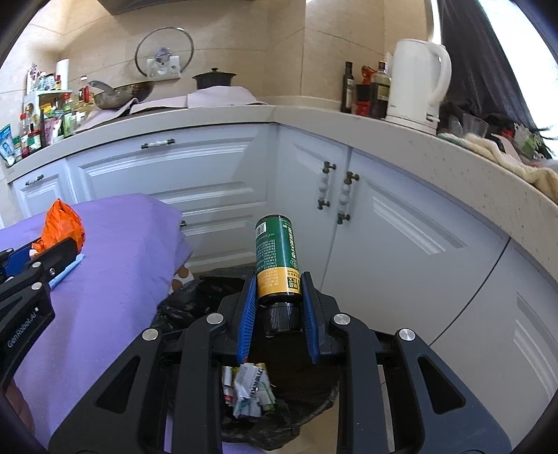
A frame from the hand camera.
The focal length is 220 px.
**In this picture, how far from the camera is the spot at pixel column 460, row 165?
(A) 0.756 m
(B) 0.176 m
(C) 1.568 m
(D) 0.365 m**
B

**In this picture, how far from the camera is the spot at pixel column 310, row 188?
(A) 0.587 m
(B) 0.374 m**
A

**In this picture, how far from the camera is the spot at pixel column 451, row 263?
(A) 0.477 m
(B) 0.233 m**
B

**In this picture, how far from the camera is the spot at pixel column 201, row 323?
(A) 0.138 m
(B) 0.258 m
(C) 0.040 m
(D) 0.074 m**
D

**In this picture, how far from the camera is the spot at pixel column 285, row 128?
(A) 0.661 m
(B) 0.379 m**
A

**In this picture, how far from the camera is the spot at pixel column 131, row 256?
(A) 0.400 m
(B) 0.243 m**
B

